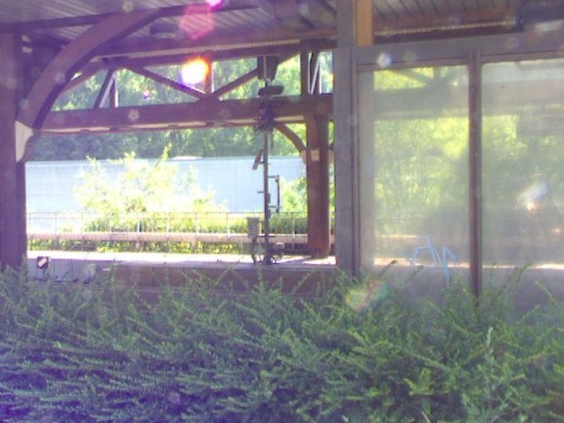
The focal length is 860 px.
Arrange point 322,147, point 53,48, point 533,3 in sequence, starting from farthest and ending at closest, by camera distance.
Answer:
point 322,147
point 53,48
point 533,3

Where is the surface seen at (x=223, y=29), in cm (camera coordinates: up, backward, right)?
(151, -752, -51)

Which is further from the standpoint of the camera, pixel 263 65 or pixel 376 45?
pixel 263 65

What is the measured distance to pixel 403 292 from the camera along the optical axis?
4.31 metres

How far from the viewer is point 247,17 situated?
7.00 m

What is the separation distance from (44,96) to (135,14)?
39.7 inches

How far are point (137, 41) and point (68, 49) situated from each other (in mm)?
1098

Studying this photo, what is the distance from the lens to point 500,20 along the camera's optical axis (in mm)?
7299

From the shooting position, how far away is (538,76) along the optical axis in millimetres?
4621

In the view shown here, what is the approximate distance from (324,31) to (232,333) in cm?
535

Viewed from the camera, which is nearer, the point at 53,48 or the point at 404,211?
the point at 404,211

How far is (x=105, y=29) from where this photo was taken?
659 centimetres

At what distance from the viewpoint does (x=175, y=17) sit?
673 cm

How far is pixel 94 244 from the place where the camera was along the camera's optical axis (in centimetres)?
2283

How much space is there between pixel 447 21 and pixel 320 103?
11268mm

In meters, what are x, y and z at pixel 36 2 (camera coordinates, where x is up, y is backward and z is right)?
(1.41, -5.77, -1.69)

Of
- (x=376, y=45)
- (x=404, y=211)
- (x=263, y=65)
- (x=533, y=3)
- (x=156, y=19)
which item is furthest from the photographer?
(x=263, y=65)

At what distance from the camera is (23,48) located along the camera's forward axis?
273 inches

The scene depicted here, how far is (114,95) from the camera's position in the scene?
69.2 feet

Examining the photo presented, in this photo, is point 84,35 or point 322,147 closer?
point 84,35

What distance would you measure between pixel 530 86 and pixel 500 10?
9.38 feet

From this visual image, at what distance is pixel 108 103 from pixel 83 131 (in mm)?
1583

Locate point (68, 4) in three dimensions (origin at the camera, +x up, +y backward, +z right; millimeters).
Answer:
(1414, -5916, -1490)
